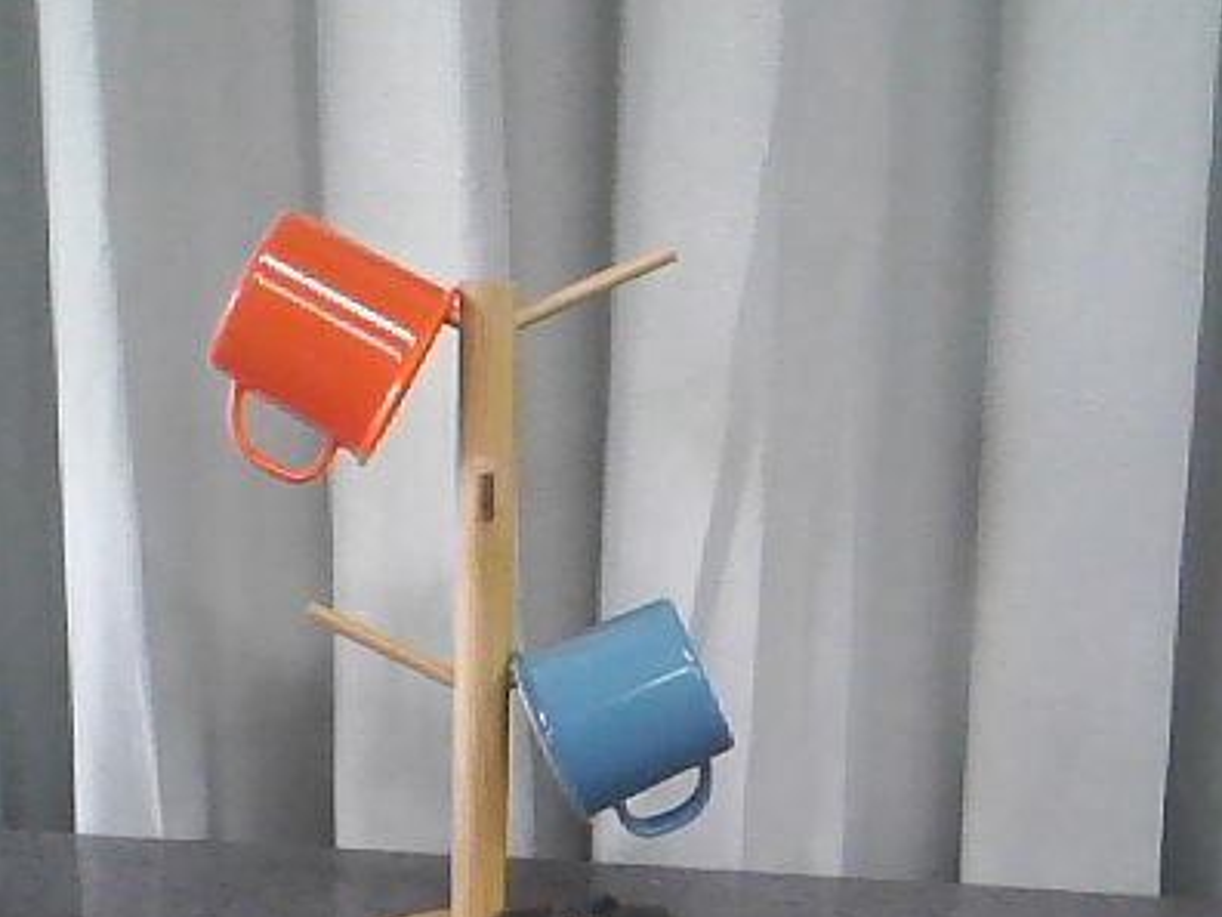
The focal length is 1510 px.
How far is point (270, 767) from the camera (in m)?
0.801
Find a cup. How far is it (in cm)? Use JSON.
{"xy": [618, 699], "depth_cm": 56.4}
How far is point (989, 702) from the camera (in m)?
0.726
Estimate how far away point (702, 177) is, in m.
0.662
